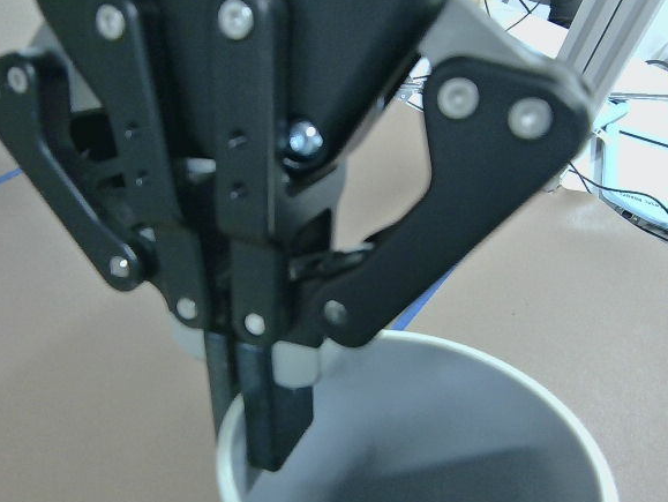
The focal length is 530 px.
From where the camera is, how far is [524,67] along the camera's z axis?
0.252ft

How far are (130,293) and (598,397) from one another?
411mm

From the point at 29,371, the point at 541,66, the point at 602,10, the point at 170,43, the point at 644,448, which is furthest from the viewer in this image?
the point at 602,10

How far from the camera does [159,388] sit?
1.350 feet

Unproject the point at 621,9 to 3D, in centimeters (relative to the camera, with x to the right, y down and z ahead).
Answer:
(25.6, -21.5, 47.3)

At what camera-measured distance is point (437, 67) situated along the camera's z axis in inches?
3.41

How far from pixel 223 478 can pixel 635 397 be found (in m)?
0.455

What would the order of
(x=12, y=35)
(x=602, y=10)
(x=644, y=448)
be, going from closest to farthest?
1. (x=644, y=448)
2. (x=602, y=10)
3. (x=12, y=35)

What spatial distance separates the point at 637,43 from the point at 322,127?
510 mm

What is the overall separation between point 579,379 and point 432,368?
1.238ft

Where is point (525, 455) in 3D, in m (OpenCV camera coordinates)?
(0.049, 0.052, 0.138)

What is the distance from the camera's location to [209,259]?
12.8 centimetres

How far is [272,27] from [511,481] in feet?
0.414

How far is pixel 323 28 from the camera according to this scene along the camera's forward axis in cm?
8.7

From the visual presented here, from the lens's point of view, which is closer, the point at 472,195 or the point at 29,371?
the point at 472,195

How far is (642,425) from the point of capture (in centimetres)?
44.6

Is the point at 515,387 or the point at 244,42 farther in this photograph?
the point at 515,387

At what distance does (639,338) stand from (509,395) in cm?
44.1

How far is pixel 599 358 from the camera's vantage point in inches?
19.06

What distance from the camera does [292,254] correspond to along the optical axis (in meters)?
0.118

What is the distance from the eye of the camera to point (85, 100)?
0.119m

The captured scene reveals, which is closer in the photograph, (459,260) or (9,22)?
(459,260)

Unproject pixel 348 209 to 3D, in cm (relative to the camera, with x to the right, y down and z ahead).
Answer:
(1.6, -4.4, 56.9)
